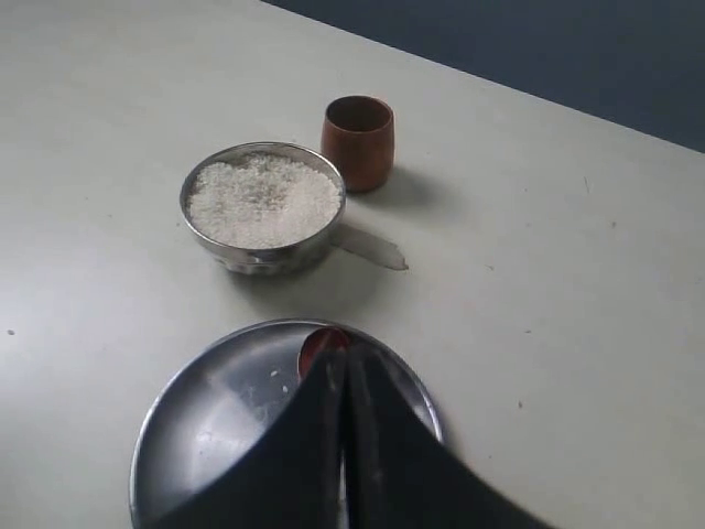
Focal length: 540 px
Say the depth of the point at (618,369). Close to 42.1cm.
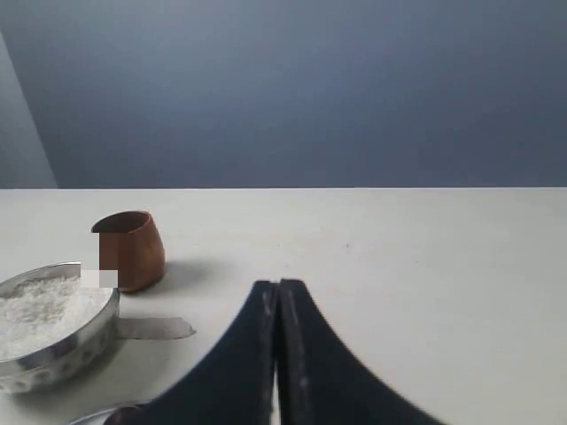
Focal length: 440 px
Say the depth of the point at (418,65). Close to 82.5cm.
